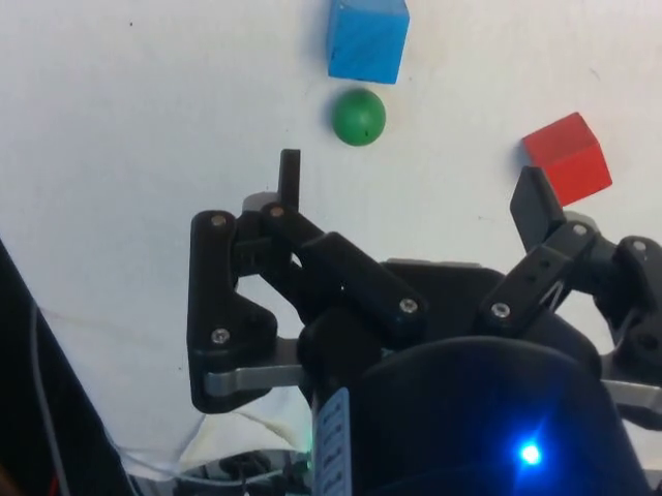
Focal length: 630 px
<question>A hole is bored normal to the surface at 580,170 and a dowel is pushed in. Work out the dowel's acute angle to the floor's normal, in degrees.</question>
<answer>4</answer>
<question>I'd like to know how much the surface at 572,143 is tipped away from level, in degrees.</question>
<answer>86</answer>
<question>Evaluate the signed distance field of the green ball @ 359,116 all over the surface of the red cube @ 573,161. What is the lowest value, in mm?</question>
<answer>128</answer>
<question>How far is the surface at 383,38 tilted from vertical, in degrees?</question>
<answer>87</answer>
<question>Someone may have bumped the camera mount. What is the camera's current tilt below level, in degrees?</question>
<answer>49</answer>
